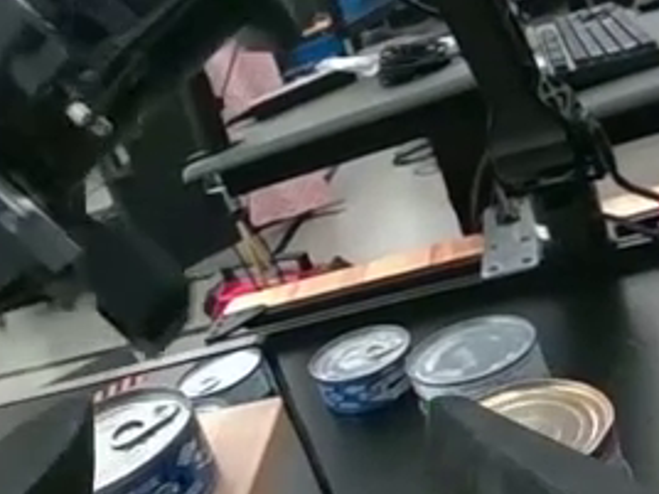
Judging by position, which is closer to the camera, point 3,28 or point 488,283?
point 3,28

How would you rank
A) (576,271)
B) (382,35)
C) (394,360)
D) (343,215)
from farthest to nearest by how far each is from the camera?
(343,215)
(382,35)
(576,271)
(394,360)

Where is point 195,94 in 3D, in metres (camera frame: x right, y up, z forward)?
(-0.202, 0.226, 1.178)

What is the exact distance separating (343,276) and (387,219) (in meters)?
2.475

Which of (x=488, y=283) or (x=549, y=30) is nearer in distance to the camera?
(x=488, y=283)

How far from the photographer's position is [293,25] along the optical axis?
33.1 centimetres

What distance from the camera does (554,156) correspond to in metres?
0.693

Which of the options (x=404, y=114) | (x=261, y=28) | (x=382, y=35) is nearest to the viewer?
(x=261, y=28)

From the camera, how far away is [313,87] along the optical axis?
132.2cm

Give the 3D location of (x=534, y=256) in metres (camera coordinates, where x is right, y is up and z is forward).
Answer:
(0.179, -0.010, 0.755)

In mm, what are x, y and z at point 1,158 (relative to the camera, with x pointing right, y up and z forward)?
(-111, 30, 257)

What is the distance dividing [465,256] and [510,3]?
25.8 centimetres

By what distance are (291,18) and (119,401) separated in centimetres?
18.6

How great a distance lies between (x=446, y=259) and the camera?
0.827m

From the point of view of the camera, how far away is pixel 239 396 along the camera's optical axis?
692 millimetres

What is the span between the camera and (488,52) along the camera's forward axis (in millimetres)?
645

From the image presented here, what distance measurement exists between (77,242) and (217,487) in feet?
0.416

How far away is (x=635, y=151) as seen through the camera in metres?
0.994

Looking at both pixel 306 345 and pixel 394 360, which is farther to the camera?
pixel 306 345

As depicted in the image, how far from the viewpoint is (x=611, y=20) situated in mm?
1282

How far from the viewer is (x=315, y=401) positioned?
2.227ft

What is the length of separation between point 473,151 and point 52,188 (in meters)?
0.840

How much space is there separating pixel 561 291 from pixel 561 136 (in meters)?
0.132
